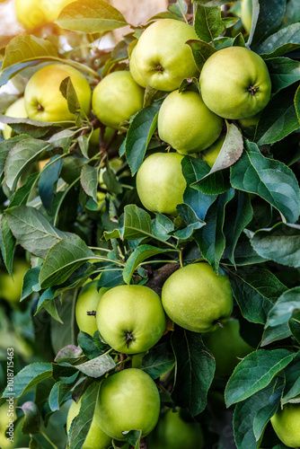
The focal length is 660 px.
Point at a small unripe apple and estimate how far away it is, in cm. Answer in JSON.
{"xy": [127, 403], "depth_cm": 66.3}
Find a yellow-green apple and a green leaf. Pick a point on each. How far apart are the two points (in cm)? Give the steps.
Yellow-green apple: pixel (235, 83), depth ≈ 63.7 cm
Green leaf: pixel (191, 371), depth ≈ 72.0 cm
Gap across the image ≈ 29.8 cm
Depth gap = 72.0 - 63.7 = 8.3 cm
Straight-line distance = sqrt(gap across the image^2 + depth gap^2) = sqrt(29.8^2 + 8.3^2) = 30.9 cm
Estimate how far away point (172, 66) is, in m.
0.683
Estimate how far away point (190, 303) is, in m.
0.650
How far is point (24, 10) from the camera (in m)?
0.941
